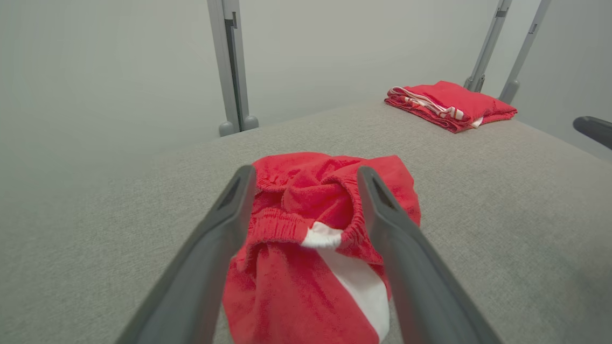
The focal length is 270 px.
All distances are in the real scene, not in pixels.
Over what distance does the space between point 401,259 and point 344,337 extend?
109 mm

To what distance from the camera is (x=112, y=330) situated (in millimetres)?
193

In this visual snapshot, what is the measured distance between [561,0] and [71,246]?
1367 millimetres

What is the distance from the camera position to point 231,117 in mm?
697

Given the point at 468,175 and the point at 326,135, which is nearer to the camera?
the point at 468,175

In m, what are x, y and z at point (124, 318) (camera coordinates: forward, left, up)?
(0.199, 0.134, -0.109)

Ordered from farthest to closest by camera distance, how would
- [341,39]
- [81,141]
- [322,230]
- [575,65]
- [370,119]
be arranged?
[575,65], [341,39], [81,141], [370,119], [322,230]

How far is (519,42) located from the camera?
926mm

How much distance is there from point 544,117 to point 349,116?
3.128 feet

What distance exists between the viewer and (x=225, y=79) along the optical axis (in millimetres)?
631

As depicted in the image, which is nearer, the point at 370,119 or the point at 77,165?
the point at 370,119

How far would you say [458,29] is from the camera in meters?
0.90

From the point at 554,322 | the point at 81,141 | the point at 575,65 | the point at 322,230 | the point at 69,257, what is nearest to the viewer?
the point at 322,230

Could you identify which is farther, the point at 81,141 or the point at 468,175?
the point at 81,141

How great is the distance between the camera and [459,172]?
342 millimetres

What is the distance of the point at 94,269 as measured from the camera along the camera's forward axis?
0.754ft

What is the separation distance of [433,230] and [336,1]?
62.7 centimetres

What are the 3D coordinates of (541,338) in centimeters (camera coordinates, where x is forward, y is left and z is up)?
(20.0, -18.6, -13.3)

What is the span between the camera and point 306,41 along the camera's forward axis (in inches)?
26.38

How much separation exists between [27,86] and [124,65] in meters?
0.17

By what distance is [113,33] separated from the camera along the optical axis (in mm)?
477

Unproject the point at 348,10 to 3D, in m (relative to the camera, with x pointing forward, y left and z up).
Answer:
(0.673, -0.114, 0.433)

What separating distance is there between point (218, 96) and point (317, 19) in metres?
0.32
